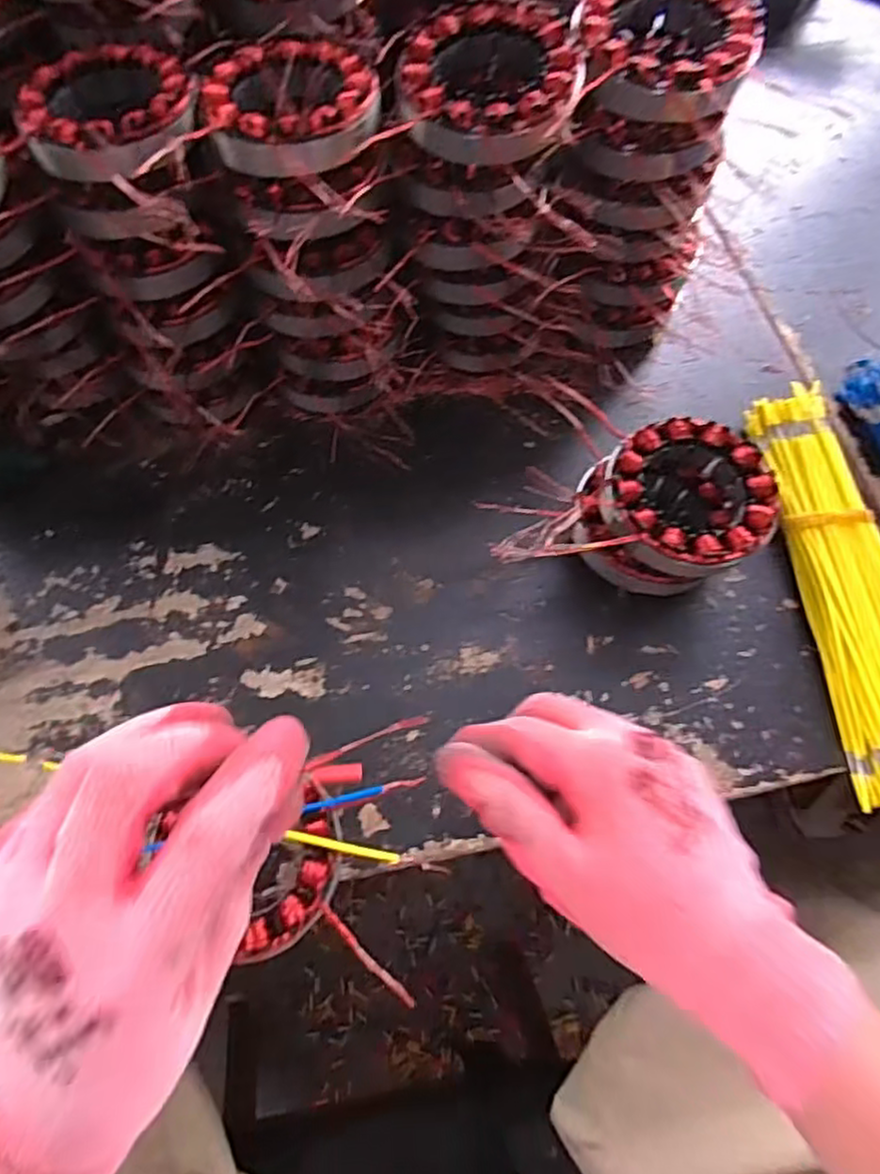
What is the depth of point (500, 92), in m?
0.323
